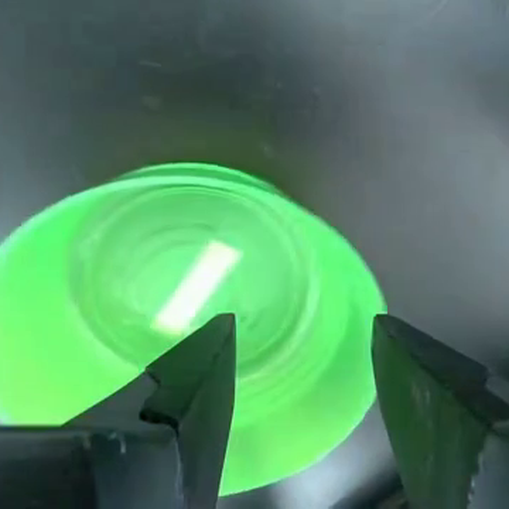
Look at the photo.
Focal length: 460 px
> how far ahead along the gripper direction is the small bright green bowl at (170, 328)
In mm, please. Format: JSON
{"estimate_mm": 59}
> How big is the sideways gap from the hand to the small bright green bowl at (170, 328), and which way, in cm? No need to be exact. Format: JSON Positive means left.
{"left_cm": 4}
